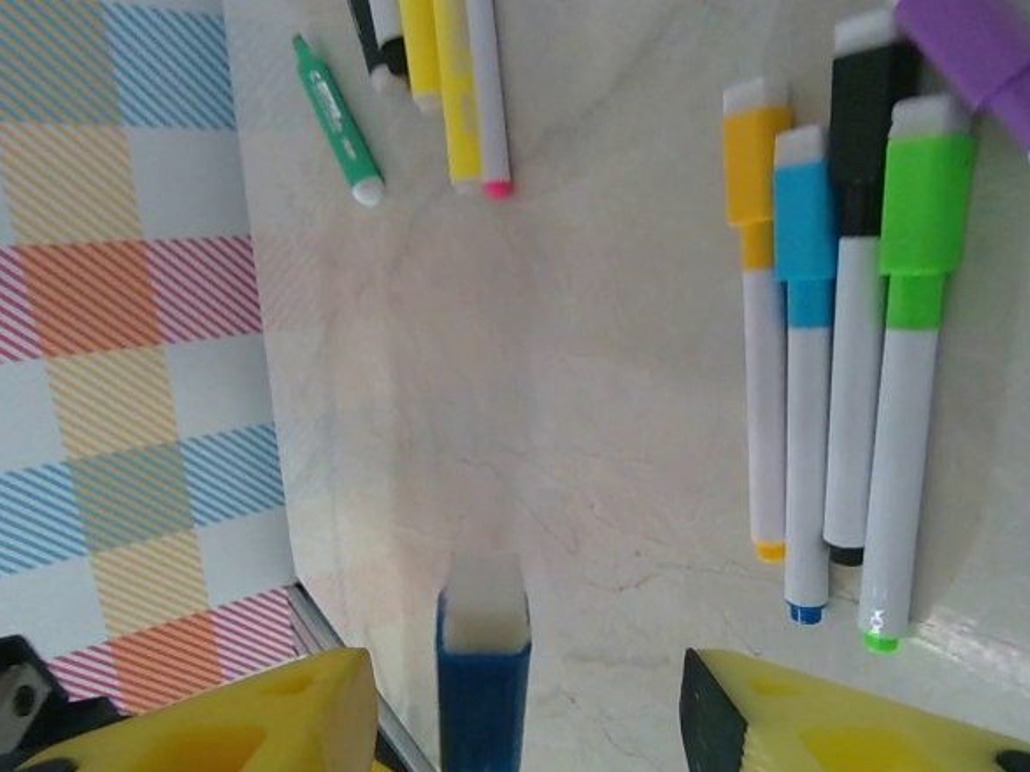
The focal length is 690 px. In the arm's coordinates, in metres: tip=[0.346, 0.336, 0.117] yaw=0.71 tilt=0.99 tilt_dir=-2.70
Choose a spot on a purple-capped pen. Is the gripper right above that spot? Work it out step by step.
Purple-capped pen: at (992, 72)
Spot straight below the gripper: (529, 683)
Offset right in the image ≈ 0.010 m
Offset up in the image ≈ 0.084 m
Image right, in the arm's axes = (cos(yaw), sin(yaw)) = (cos(0.71), sin(0.71)) = (0.758, 0.652)
Image up, in the arm's axes = (-sin(yaw), cos(yaw)) = (-0.652, 0.758)
Move = offset right · image right + offset up · image up = 0.010 · (0.758, 0.652) + 0.084 · (-0.652, 0.758) = (-0.047, 0.070) m
New position = tip + move = (0.346, 0.336) + (-0.047, 0.070) = (0.299, 0.406) m
Length of the move = √((-0.047)² + 0.070²) = 0.084 m
Lined up (within 0.02 m)? 0.084 ≥ 0.02, so no
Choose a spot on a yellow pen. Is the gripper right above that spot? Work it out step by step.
Yellow pen: at (425, 90)
Spot straight below the gripper: (529, 683)
Offset right in the image ≈ -0.185 m
Offset up in the image ≈ 0.118 m
Image right, in the arm's axes = (cos(yaw), sin(yaw)) = (cos(0.71), sin(0.71)) = (0.758, 0.652)
Image up, in the arm's axes = (-sin(yaw), cos(yaw)) = (-0.652, 0.758)
Move = offset right · image right + offset up · image up = -0.185 · (0.758, 0.652) + 0.118 · (-0.652, 0.758) = (-0.217, -0.031) m
New position = tip + move = (0.346, 0.336) + (-0.217, -0.031) = (0.129, 0.305) m
Length of the move = √((-0.217)² + (-0.031)²) = 0.219 m
Lined up (within 0.02 m)? 0.219 ≥ 0.02, so no
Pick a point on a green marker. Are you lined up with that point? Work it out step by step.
Green marker: at (337, 123)
Spot straight below the gripper: (529, 683)
Offset right in the image ≈ -0.287 m
Offset up in the image ≈ 0.122 m
Image right, in the arm's axes = (cos(yaw), sin(yaw)) = (cos(0.71), sin(0.71)) = (0.758, 0.652)
Image up, in the arm's axes = (-sin(yaw), cos(yaw)) = (-0.652, 0.758)
Move = offset right · image right + offset up · image up = -0.287 · (0.758, 0.652) + 0.122 · (-0.652, 0.758) = (-0.297, -0.095) m
New position = tip + move = (0.346, 0.336) + (-0.297, -0.095) = (0.049, 0.241) m
Length of the move = √((-0.297)² + (-0.095)²) = 0.312 m
Lined up (within 0.02 m)? 0.312 ≥ 0.02, so no
